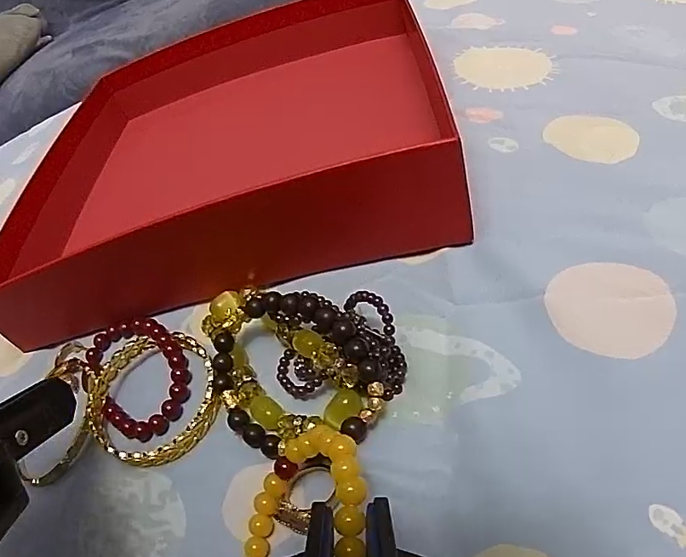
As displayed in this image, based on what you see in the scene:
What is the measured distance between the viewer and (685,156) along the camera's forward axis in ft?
0.70

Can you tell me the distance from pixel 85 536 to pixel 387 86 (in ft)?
0.96

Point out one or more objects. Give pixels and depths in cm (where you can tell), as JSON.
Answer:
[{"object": "orange bead bracelet", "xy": [340, 474]}, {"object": "gold ring", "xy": [297, 499]}, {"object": "empty red box", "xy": [263, 244], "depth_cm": 20.8}]

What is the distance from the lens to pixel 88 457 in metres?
0.20

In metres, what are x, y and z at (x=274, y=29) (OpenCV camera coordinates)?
(-0.051, -0.192, 0.368)

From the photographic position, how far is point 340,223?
201 millimetres

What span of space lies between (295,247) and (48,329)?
5.42 inches

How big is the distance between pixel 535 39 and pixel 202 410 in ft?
1.03

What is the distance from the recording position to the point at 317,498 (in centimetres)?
15.4

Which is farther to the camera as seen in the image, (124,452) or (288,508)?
(124,452)

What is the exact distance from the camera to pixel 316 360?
17.6cm

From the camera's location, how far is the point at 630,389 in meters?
0.15

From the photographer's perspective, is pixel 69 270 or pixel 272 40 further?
pixel 272 40

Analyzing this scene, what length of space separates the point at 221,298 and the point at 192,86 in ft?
0.85

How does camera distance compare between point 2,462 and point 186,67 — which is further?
point 186,67

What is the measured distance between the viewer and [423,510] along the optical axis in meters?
0.14

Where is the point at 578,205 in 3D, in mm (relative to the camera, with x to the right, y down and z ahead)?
(98, -35, 208)

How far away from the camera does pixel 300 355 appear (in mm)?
195
